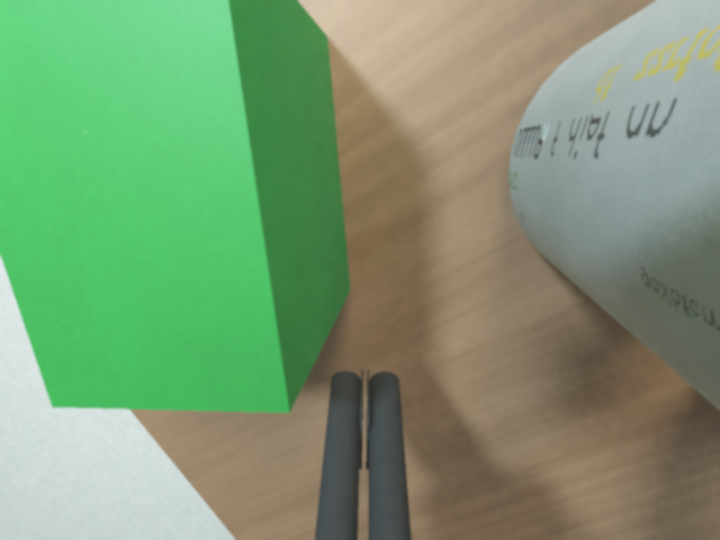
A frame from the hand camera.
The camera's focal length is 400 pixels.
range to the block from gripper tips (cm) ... 8.3
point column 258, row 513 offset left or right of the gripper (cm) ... left by 4.8
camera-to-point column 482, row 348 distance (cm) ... 14.3
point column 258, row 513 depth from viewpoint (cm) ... 18.2
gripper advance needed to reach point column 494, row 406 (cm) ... 1.4
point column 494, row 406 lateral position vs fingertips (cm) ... right by 4.8
